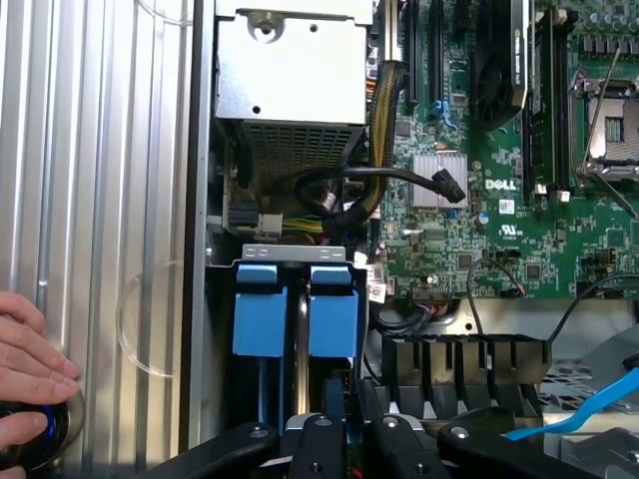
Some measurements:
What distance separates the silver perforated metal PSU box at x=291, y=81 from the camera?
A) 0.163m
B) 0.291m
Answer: A)
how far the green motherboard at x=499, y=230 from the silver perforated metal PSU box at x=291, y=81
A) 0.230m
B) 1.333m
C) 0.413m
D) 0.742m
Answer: A)
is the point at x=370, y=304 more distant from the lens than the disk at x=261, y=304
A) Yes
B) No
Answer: A)
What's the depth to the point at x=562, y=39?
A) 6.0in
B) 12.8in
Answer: B)
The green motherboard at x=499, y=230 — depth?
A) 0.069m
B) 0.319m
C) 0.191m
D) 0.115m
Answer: B)
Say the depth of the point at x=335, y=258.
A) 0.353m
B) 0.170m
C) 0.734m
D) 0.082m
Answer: B)
